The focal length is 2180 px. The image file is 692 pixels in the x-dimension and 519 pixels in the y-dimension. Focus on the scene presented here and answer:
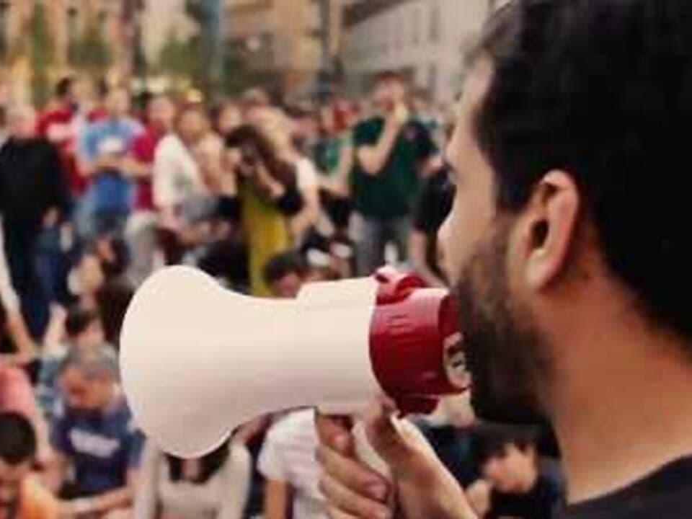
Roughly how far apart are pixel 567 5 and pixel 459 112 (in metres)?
0.15

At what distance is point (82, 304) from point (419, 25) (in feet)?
38.1

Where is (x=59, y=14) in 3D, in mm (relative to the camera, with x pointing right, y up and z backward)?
(-6677, 5704, -50619)

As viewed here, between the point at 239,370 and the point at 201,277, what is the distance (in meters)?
0.17

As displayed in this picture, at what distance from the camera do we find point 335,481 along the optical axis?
6.77ft

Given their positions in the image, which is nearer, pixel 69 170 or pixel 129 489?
pixel 129 489

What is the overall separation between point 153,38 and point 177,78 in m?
5.66

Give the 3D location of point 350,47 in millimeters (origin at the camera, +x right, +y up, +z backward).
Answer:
(60, 2736, -28051)

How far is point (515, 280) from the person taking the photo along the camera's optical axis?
1.34m

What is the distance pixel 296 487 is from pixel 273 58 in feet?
124

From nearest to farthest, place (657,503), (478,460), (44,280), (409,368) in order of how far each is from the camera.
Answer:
(657,503)
(409,368)
(478,460)
(44,280)

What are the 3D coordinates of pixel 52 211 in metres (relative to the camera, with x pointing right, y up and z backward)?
(-1.50, 0.25, -11.12)

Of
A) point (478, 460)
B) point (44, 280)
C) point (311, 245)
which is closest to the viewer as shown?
point (478, 460)

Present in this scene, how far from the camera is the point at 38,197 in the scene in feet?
36.1

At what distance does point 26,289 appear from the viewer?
11.1 meters

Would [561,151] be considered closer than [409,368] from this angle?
Yes

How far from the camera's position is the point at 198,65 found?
37152mm

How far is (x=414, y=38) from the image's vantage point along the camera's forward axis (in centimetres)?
2033

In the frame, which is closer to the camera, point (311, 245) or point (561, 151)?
point (561, 151)

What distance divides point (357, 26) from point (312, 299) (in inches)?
960

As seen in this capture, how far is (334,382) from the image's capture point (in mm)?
1838

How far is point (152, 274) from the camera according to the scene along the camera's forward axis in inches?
82.3

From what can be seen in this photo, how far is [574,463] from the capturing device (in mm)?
1338
